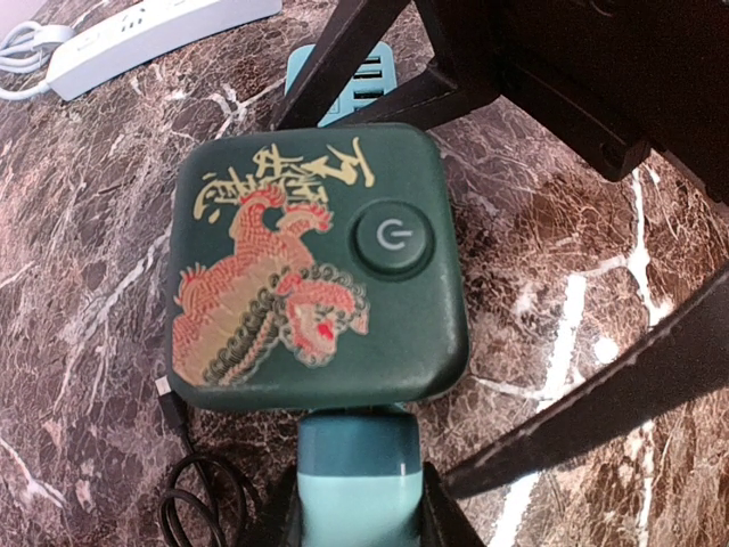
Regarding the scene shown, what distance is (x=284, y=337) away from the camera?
0.064m

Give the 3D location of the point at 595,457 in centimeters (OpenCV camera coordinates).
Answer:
(10.2, 7.7, 13.1)

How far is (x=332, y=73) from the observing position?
3.36 inches

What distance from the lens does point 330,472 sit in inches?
2.85

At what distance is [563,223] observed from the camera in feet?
0.531

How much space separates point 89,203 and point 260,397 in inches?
7.46

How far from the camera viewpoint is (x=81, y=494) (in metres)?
0.138

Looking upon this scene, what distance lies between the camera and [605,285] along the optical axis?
15.2cm

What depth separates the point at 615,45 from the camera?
0.058 metres

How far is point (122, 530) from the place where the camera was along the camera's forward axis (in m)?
0.133

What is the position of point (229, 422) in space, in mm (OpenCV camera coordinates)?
(-51, 60, 147)

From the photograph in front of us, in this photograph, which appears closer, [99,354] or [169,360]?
[169,360]

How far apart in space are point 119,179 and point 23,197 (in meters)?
0.089

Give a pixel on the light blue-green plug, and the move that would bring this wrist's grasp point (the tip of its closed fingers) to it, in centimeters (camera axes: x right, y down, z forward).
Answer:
[359,467], offset (-0.2, -1.5, -2.0)

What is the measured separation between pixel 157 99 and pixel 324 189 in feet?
0.637

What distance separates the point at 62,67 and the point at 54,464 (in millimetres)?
246

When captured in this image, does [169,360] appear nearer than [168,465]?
Yes

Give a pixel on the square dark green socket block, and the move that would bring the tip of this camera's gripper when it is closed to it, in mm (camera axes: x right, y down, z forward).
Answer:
[319,261], offset (-9, -56, -24)

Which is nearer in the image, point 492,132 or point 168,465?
point 168,465
